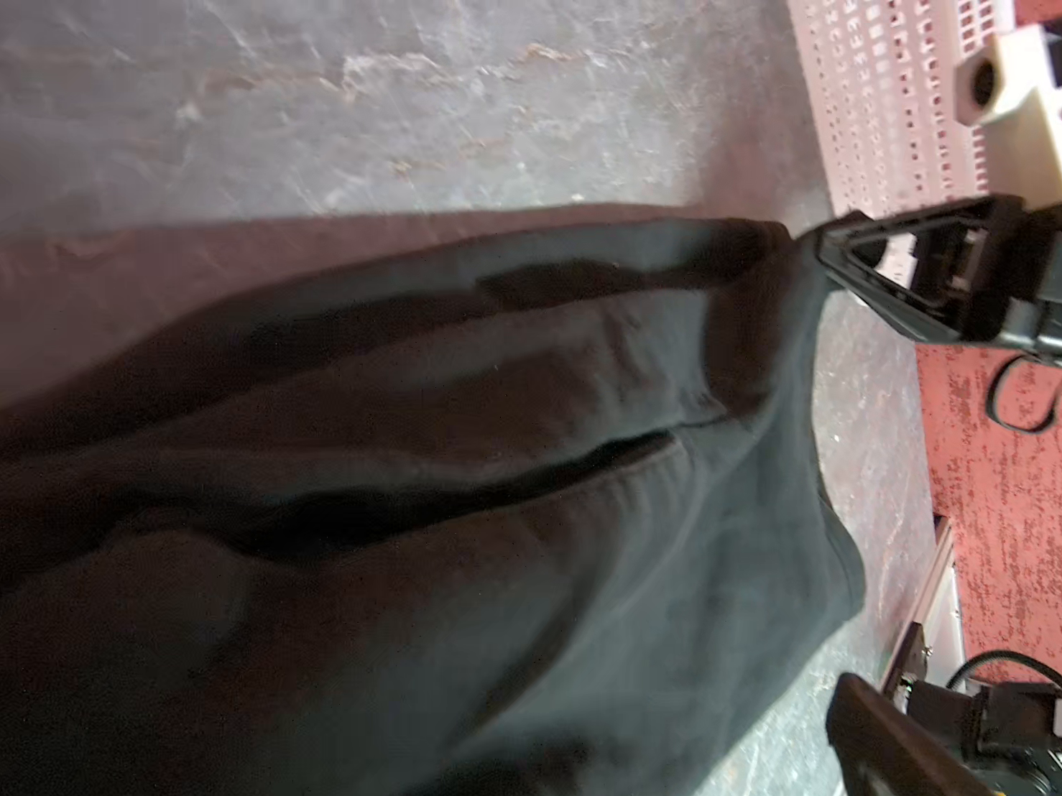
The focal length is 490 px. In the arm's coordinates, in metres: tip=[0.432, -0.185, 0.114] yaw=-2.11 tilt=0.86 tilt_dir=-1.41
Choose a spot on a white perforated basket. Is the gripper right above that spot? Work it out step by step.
White perforated basket: at (885, 52)
Spot straight below the gripper: (391, 594)
Gap right in the image ≈ 0.302 m
Gap up in the image ≈ 0.303 m
Image right, in the arm's axes = (cos(yaw), sin(yaw)) = (cos(-2.11), sin(-2.11)) = (-0.513, -0.858)
Image up, in the arm's axes = (-sin(yaw), cos(yaw)) = (0.858, -0.513)
Move = gap right × image right + gap up × image up = 0.302 × (-0.513, -0.858) + 0.303 × (0.858, -0.513) = (0.105, -0.415) m
New position = tip + move = (0.432, -0.185) + (0.105, -0.415) = (0.537, -0.600) m
Distance to move = √(0.105² + (-0.415)²) = 0.428 m
Lined up (within 0.02 m)? 0.428 ≥ 0.02, so no
